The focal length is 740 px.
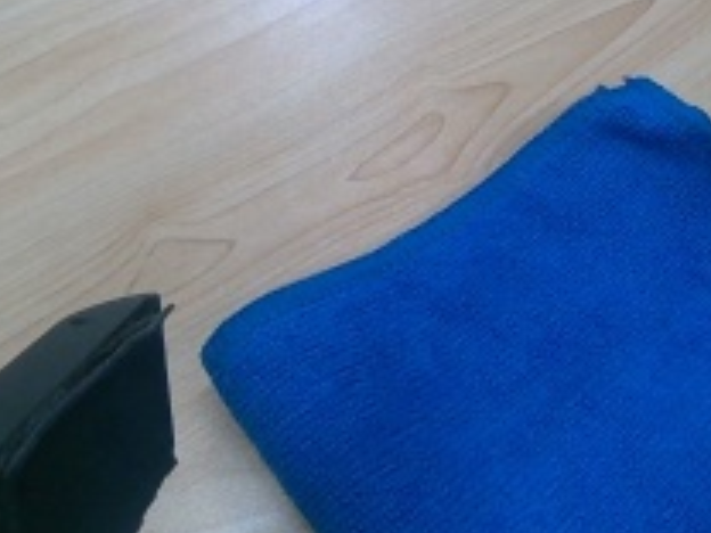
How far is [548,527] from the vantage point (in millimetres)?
158

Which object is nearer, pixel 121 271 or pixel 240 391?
pixel 240 391

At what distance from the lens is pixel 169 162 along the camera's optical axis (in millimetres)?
211

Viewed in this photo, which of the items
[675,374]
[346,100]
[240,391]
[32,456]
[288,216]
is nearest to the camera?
[32,456]

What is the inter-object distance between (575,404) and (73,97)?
165 millimetres

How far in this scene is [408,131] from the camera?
0.219 m

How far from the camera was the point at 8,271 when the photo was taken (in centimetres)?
19.1

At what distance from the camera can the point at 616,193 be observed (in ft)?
0.628

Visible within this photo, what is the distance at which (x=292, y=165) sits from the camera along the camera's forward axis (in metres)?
0.211

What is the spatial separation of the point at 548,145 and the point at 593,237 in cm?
2.8

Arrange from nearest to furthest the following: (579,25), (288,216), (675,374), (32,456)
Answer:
1. (32,456)
2. (675,374)
3. (288,216)
4. (579,25)

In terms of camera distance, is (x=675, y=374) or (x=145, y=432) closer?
(x=145, y=432)

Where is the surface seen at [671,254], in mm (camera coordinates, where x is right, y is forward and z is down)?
(82, 188, -3)

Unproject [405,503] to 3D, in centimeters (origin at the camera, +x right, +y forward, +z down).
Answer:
(1.0, 14.7, 4.8)

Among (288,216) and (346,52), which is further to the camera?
(346,52)

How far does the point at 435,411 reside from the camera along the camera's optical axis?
165mm

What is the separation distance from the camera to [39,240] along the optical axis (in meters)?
0.196

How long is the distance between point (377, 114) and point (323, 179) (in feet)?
0.096

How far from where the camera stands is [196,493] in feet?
0.537

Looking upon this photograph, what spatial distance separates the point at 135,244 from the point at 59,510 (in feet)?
0.432

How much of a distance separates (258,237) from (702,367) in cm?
11.8

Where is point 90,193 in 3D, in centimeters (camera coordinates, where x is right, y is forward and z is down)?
(-7.1, 20.4, -2.0)

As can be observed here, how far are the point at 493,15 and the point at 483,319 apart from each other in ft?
0.386
